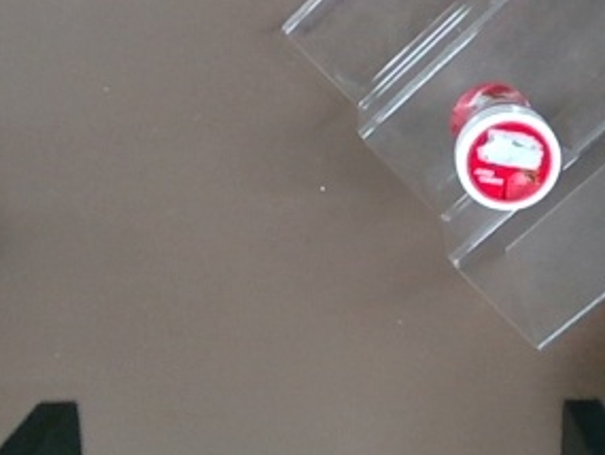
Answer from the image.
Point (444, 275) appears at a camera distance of 63.5 cm.
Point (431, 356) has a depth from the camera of 66.2 cm.
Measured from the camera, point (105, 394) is 70.6 cm away.
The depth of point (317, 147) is 61.2 cm.
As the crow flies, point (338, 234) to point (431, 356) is 12.2 cm.
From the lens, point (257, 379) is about 68.7 cm away.
